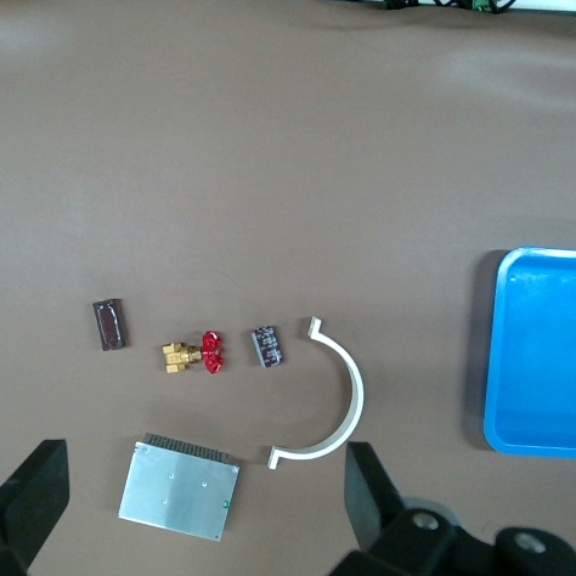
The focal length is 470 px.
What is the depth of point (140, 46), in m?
0.593
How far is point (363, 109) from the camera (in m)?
0.603
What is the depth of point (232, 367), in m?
0.609
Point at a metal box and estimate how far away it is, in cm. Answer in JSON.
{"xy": [179, 487], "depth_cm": 57.3}
